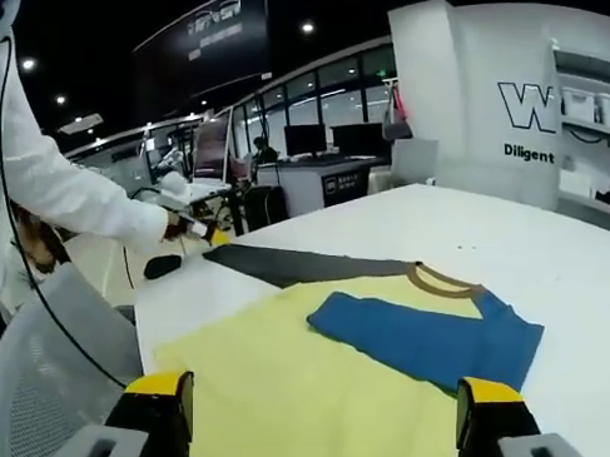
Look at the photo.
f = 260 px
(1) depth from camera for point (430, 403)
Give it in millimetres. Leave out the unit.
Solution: 184
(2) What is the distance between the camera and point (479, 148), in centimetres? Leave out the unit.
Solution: 210.5
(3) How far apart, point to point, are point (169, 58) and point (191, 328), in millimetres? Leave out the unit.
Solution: 879
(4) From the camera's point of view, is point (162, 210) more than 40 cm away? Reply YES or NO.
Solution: YES
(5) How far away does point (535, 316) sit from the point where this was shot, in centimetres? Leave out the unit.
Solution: 25.0
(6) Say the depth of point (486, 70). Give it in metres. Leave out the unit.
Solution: 1.771
